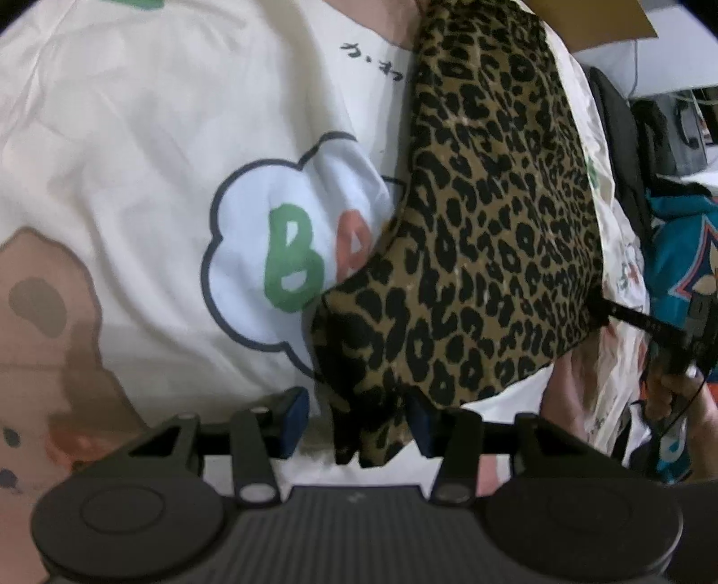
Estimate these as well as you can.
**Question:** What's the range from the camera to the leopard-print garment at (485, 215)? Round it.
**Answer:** 21 cm.

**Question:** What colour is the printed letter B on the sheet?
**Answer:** Green

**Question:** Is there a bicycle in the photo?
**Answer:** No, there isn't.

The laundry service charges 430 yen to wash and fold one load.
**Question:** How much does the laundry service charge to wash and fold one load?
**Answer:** The laundry service charges 430 yen for one load.

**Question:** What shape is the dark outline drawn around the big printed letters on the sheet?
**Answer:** A puffy cloud shape

